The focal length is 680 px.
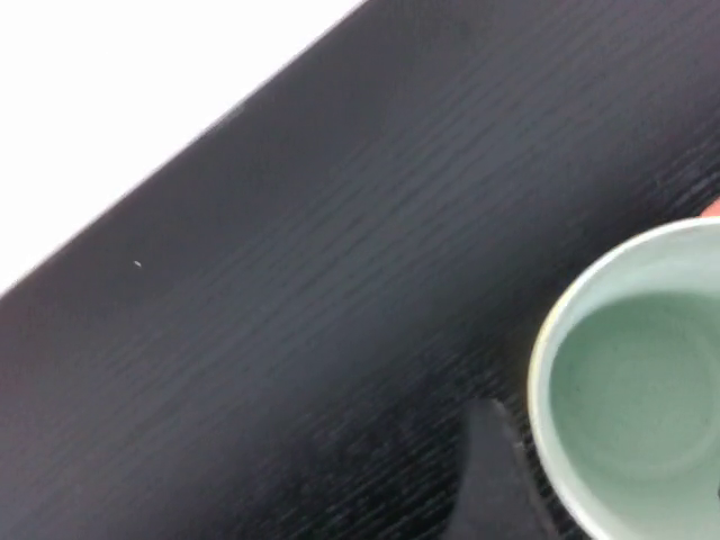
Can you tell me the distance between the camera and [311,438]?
0.285 m

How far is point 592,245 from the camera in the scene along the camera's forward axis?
0.277m

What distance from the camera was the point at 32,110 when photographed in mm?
335

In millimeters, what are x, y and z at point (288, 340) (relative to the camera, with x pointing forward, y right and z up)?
(295, -32, -27)

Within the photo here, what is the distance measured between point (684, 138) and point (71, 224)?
0.273 meters

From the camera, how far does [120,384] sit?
30.6cm

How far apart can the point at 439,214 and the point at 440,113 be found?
0.152ft

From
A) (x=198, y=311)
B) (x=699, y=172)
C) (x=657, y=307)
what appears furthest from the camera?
(x=198, y=311)

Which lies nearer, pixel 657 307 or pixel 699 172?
pixel 657 307

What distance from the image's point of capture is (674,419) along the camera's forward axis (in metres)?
0.241

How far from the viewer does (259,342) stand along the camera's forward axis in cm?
29.7

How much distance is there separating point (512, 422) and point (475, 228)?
0.080 metres

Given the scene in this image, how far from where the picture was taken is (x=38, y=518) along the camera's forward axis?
0.991ft

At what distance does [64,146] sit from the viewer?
32.4cm

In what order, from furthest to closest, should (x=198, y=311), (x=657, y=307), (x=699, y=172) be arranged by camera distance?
(x=198, y=311) > (x=699, y=172) > (x=657, y=307)

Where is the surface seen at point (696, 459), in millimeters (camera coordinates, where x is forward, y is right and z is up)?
(233, 113, -62)

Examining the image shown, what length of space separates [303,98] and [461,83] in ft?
0.238

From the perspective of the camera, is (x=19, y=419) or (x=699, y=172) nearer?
(x=699, y=172)

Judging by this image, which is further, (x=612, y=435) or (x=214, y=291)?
(x=214, y=291)

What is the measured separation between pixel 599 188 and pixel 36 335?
25.8 centimetres

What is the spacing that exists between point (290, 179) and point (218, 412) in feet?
0.353

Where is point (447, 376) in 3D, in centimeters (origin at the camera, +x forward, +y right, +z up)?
(27.8, 3.4, -4.0)

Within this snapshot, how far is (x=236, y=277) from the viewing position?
12.02 inches
